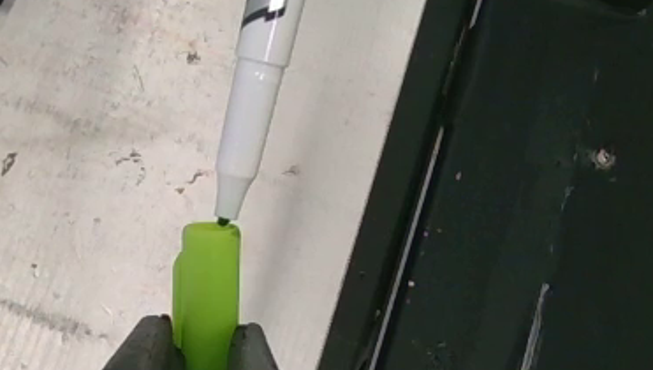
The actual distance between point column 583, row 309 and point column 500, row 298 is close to 4 cm.
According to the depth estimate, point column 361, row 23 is 38 cm from the camera.
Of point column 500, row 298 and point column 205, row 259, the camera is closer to point column 205, row 259.
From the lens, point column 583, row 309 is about 37 cm away.
